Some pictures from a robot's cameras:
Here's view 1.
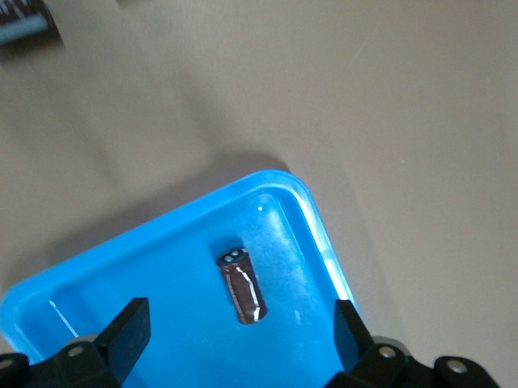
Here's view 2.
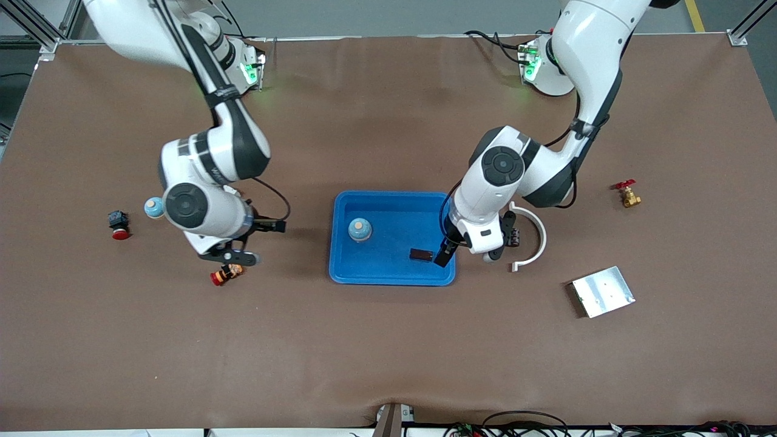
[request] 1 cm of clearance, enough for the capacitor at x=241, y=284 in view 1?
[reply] no
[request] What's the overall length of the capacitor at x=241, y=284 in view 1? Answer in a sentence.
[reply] I'd guess 6.5 cm.
